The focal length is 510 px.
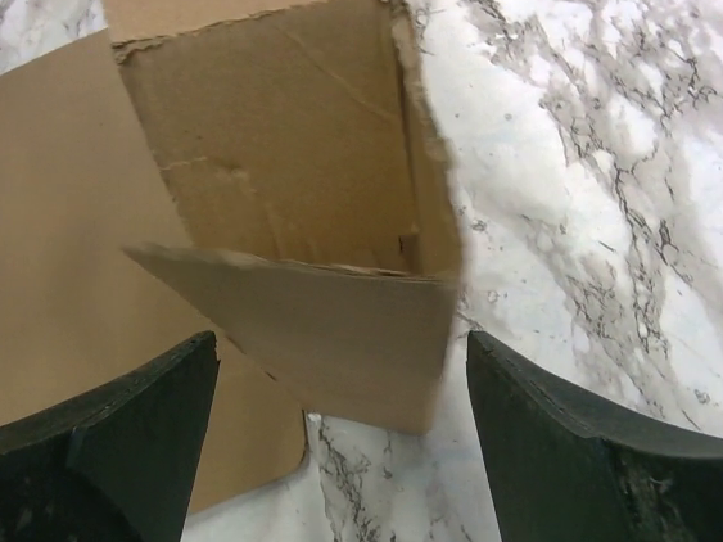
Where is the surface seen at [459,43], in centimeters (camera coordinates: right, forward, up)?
(6.4, 33.2, 15.0)

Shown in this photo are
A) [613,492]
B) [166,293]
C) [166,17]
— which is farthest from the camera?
[166,293]

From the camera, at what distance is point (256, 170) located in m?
0.11

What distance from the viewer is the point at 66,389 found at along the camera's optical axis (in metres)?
0.28

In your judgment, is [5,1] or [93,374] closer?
[93,374]

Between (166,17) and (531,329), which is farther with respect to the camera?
(531,329)

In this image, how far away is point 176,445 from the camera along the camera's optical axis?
4.55 inches

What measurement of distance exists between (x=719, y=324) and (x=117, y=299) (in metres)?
0.32

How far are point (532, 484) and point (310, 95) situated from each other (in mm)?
88

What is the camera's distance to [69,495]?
74 mm

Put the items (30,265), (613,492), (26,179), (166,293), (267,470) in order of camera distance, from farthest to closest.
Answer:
(26,179)
(30,265)
(166,293)
(267,470)
(613,492)

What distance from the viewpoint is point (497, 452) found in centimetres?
11.4

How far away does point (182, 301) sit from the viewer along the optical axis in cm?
28.9

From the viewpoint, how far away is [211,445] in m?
0.25

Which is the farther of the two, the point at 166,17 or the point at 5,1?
the point at 5,1

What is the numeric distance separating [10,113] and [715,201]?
47.1 cm

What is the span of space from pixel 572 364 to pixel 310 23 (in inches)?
7.97

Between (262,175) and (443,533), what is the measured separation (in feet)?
0.61

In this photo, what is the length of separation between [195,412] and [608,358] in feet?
0.64

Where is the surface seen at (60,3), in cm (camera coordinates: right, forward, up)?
(-26.1, 43.5, 23.3)

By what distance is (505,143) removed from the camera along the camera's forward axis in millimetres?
295

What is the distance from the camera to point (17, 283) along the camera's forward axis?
31.5 cm

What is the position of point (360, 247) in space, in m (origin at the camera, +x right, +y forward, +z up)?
(0.000, 0.129, 0.006)
